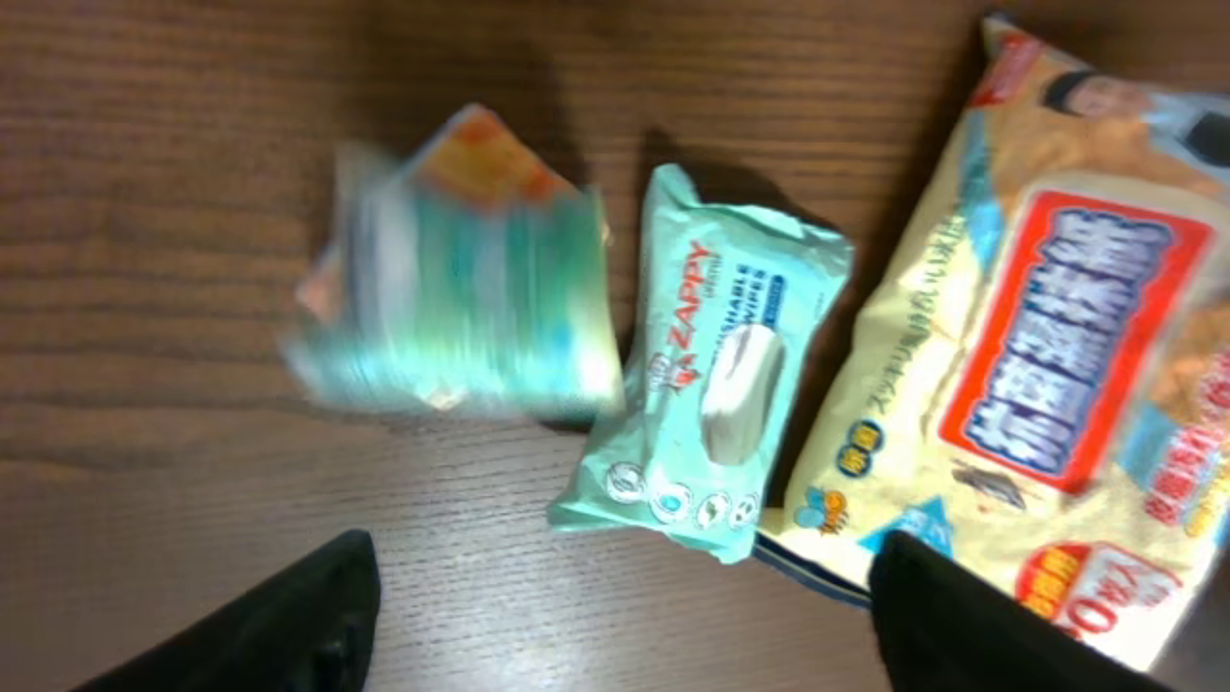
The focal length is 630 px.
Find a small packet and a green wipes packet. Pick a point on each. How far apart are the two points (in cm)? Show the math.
Small packet: pixel (450, 296), depth: about 14.5 cm
Green wipes packet: pixel (744, 270), depth: about 19.1 cm
Gap in the image plane: about 7.8 cm
Depth gap = 19.1 - 14.5 = 4.6 cm
Straight-line distance = sqrt(gap in the image plane^2 + depth gap^2) = sqrt(7.8^2 + 4.6^2) = 9.1 cm
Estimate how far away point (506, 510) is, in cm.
22.3
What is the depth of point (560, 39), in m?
0.195
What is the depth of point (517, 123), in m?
0.197
